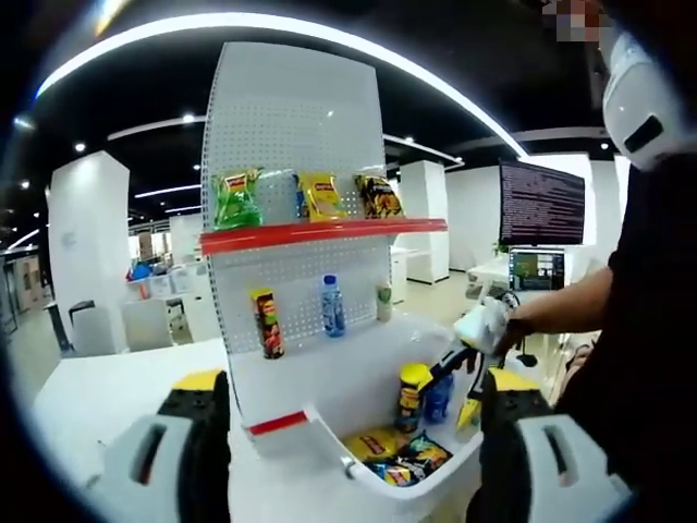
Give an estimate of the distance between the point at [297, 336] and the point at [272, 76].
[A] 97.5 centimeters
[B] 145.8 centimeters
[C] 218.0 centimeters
A
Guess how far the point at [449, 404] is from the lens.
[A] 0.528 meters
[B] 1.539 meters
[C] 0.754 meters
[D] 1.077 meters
A
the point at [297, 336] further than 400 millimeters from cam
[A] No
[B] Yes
B
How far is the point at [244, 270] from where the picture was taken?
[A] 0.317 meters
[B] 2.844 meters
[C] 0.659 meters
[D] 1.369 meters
C
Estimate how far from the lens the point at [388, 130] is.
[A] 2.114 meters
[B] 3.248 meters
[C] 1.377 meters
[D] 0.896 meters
B
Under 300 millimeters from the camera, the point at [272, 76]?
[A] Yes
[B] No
B
